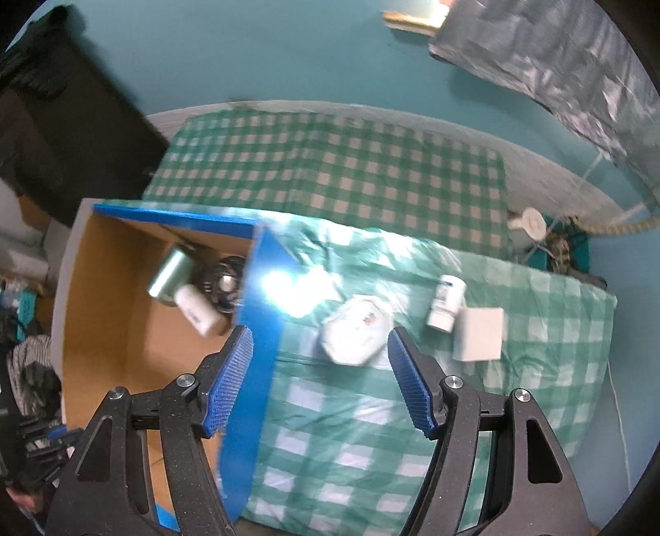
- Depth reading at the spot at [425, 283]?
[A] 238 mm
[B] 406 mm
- A
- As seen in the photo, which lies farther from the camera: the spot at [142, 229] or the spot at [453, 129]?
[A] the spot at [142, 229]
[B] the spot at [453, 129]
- B
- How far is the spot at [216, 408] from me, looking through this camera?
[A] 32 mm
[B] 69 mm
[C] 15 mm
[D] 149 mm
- B
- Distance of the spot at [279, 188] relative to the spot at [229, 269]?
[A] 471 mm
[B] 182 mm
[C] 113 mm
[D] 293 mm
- A
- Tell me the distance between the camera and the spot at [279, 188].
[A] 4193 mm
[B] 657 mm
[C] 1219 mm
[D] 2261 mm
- B
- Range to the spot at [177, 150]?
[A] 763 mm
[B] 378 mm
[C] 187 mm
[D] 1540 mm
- A
